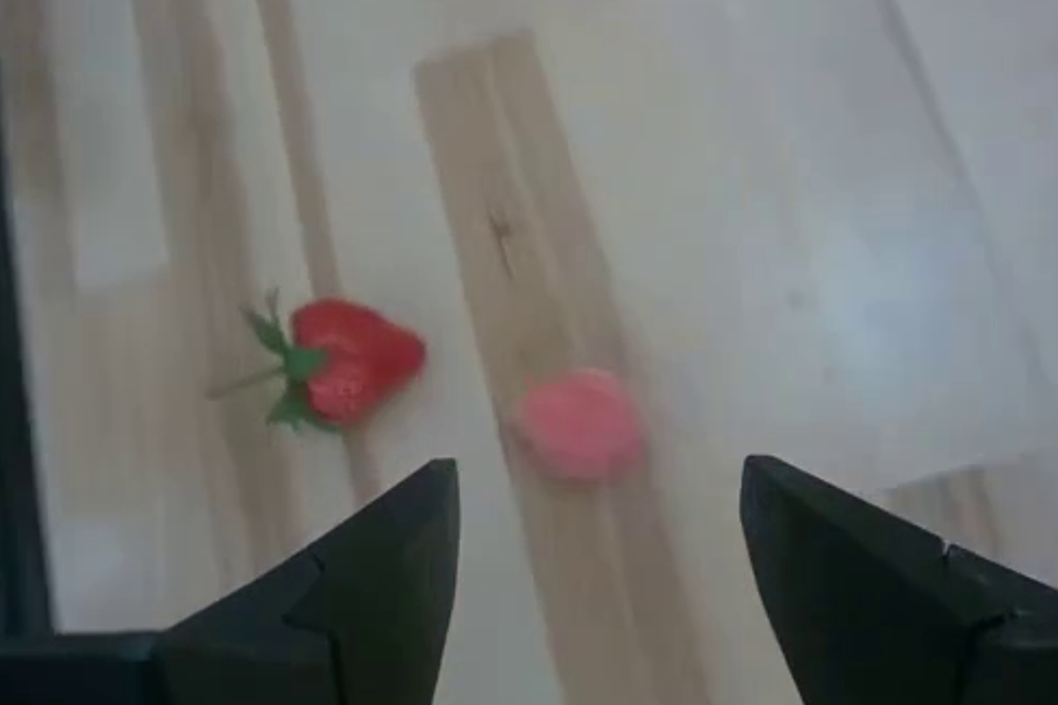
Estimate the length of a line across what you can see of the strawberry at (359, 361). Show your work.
Physical span ≈ 3.7 cm
Endpoints: (282, 361), (423, 361)
Span in pixels = 423 - 282 = 141 px
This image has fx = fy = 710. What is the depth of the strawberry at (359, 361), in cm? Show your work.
Depth = focal length · physical span / span in pixels = 710 · 3.7 / 141 = 18.6 cm
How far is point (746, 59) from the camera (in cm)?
19.3
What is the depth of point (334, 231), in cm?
20.5
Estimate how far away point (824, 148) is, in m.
0.185
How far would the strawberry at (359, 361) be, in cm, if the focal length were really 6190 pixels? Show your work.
Depth = focal length · physical span / span in pixels = 6190 · 3.7 / 141 = 162.4 cm
